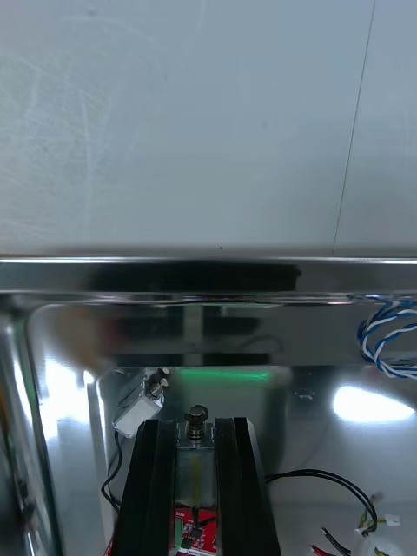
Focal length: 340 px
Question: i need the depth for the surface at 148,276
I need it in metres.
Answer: 0.103

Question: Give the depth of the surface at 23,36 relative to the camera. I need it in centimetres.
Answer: 10.9

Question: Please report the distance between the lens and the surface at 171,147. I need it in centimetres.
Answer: 12.1

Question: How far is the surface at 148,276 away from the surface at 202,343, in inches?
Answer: 2.1

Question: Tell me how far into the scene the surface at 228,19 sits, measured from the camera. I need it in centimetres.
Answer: 10.8

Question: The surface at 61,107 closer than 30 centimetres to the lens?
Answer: yep

